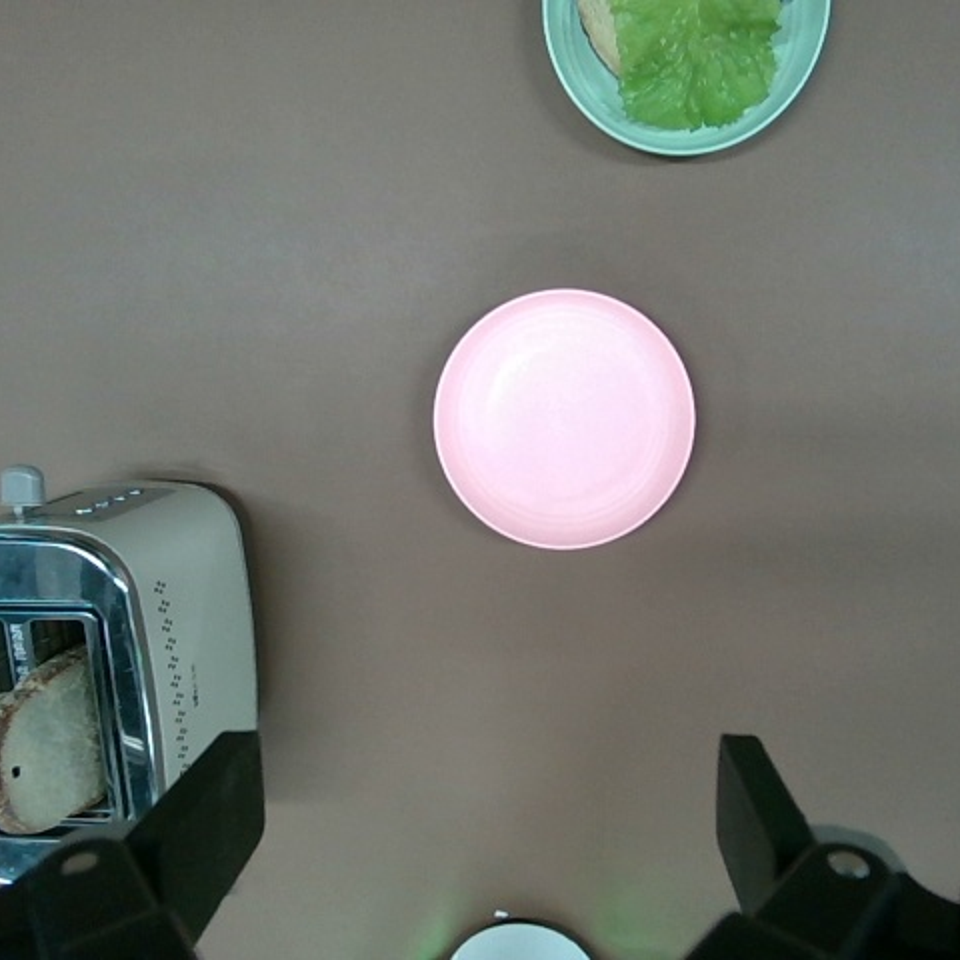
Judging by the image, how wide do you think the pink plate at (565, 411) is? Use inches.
7.8 inches
